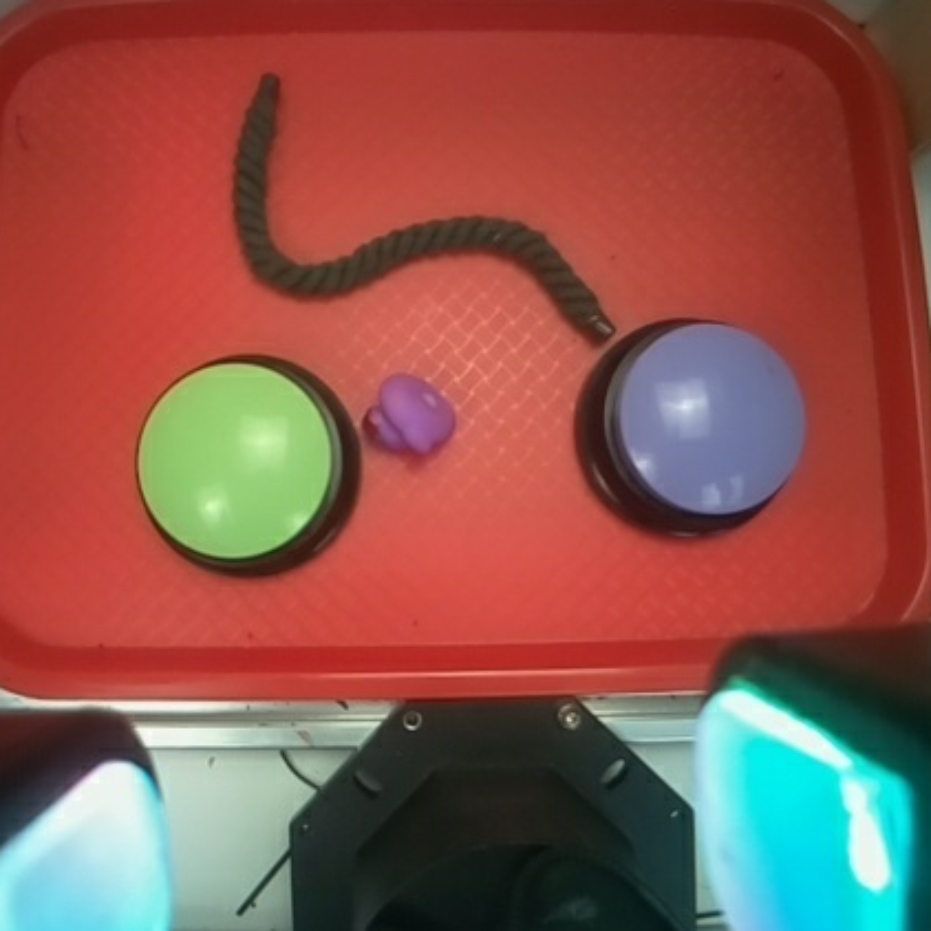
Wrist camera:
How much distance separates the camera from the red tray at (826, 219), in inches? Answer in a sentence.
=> The red tray at (826, 219) appears at a camera distance of 12 in.
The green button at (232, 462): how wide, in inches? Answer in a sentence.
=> For the green button at (232, 462), the width is 3 in.
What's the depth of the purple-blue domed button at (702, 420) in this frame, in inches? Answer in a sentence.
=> The camera is separated from the purple-blue domed button at (702, 420) by 10 in.
